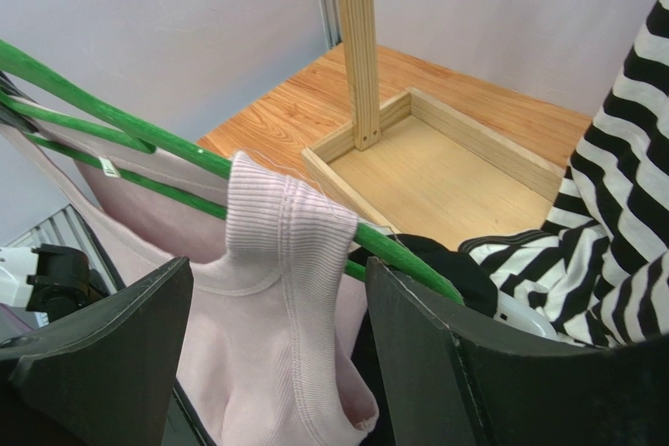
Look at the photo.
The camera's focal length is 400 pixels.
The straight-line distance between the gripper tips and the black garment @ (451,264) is 12 inches.
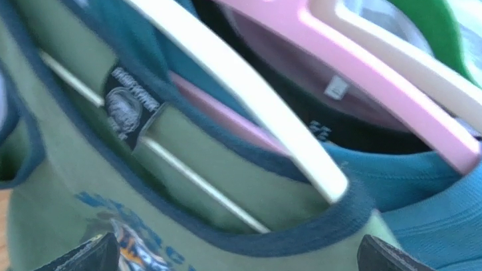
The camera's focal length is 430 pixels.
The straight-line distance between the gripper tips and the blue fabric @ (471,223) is 6 inches.
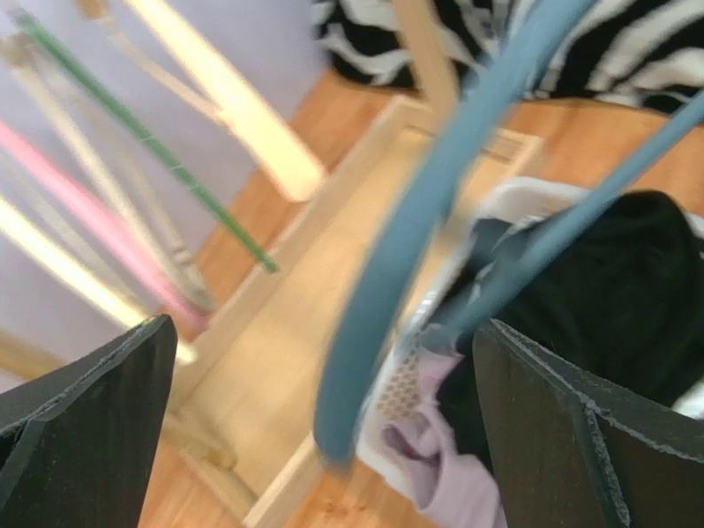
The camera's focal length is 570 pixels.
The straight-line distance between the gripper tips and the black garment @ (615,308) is 16 inches.
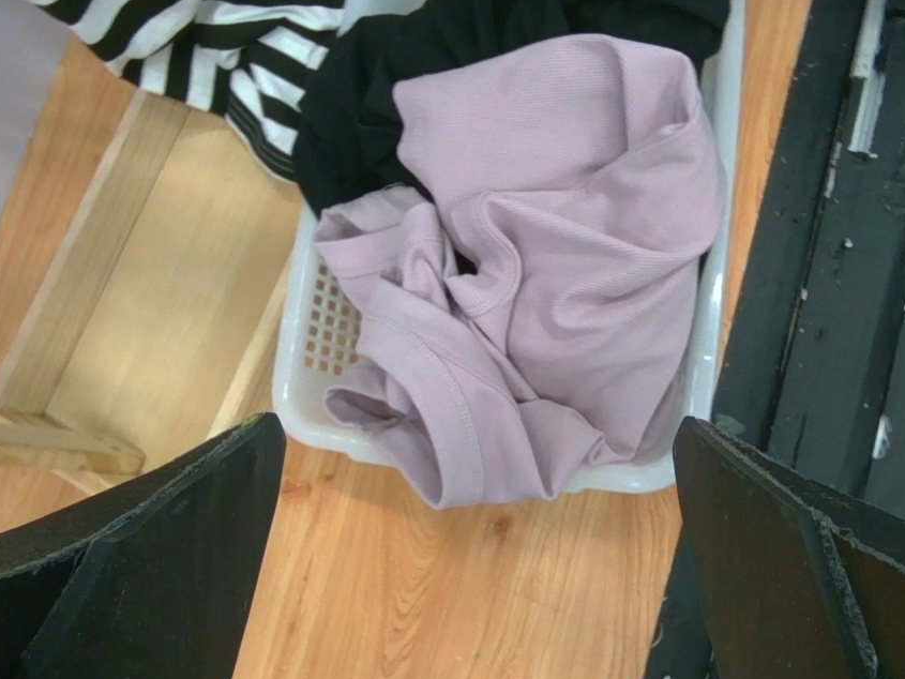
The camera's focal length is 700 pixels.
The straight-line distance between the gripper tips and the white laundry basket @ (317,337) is 13 inches.
